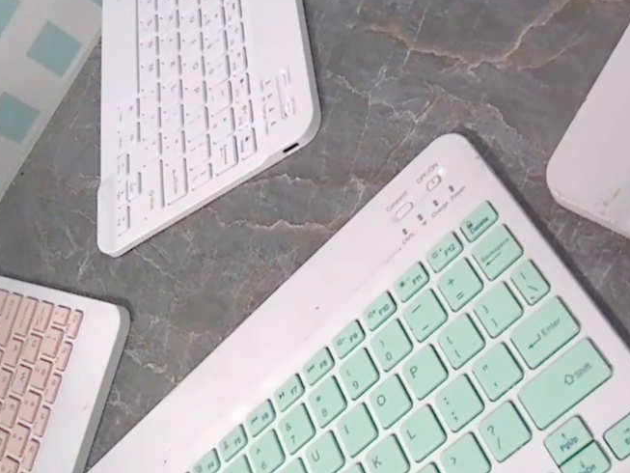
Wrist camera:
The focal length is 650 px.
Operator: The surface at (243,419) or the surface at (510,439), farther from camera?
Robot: The surface at (243,419) is the more distant one.
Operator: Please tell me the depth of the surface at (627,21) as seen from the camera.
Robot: 23.5 cm from the camera.
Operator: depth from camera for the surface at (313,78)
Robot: Looks like 32.4 cm.
